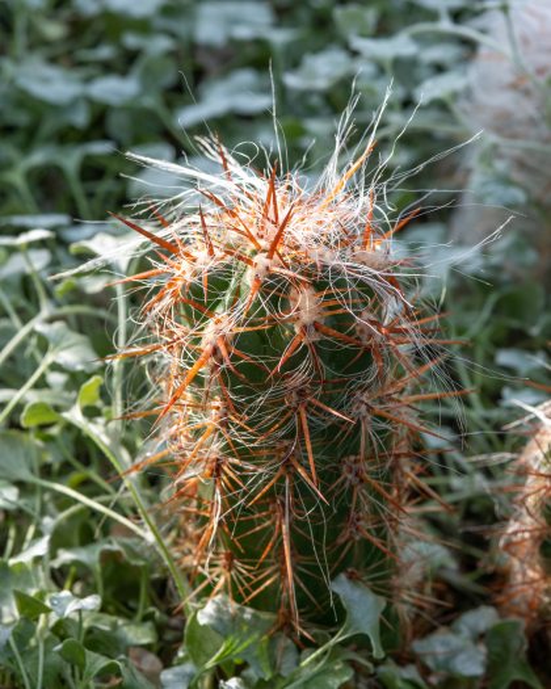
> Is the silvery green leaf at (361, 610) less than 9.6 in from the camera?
no
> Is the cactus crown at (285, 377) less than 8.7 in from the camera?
no
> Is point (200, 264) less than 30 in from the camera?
yes
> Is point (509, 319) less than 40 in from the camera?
yes
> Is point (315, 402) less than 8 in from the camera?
no
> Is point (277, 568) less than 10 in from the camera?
no
